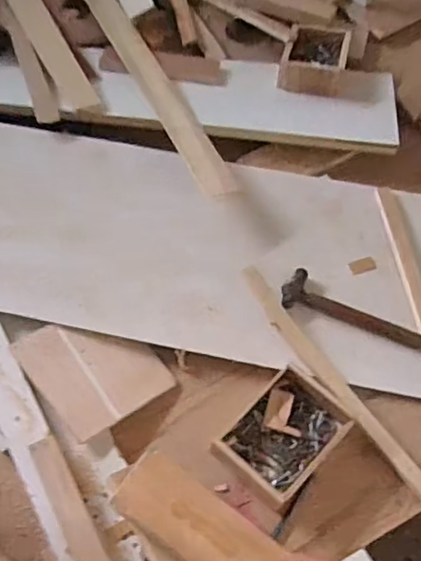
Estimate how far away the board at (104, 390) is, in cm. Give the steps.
Edge pixels: (44, 326), (111, 428)
Actual size ≈ 15.9 cm
Apparent size = √((111 − 44)² + (428 − 326)²) = 122 px
Focal length ≈ 540 px
Depth = focal length × actual size / apparent size = 540 × 15.9 / 122 = 70.4 cm
